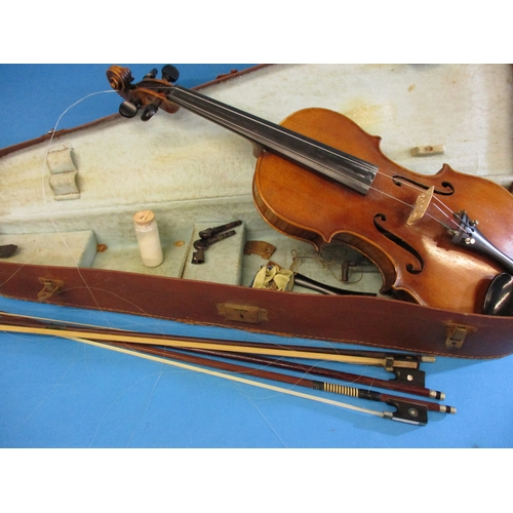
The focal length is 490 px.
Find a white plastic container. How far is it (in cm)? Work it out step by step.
Position in the image: (148, 238)
Edges: (143, 210), (154, 266)
Size in the image = √((154 − 143)² + (266 − 210)²) = 57 px
Real size ≈ 7.2 cm
Distance = focal length × real size / size in the image = 490 × 7.2 / 57 = 61.9 cm
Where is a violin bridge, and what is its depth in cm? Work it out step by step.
Position in the image: (421, 205)
Edges: (408, 225), (433, 186)
Size in the image = √((433 − 408)² + (225 − 186)²) = 46 px
Real size ≈ 4.9 cm
Distance = focal length × real size / size in the image = 490 × 4.9 / 46 = 52.2 cm
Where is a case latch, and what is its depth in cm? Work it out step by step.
Position in the image: (242, 313)
Edges: (218, 309), (267, 317)
Size in the image = √((267 − 218)² + (317 − 309)²) = 50 px
Real size ≈ 5.7 cm
Distance = focal length × real size / size in the image = 490 × 5.7 / 50 = 55.9 cm
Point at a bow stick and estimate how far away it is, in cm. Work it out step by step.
Position in the image: (398, 415)
Edges: (78, 341), (454, 411)
Size in the image = √((454 − 78)² + (411 − 341)²) = 382 px
Real size ≈ 40.3 cm
Distance = focal length × real size / size in the image = 490 × 40.3 / 382 = 51.7 cm
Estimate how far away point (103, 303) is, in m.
0.615
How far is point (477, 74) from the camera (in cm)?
63.4
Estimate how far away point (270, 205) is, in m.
0.546
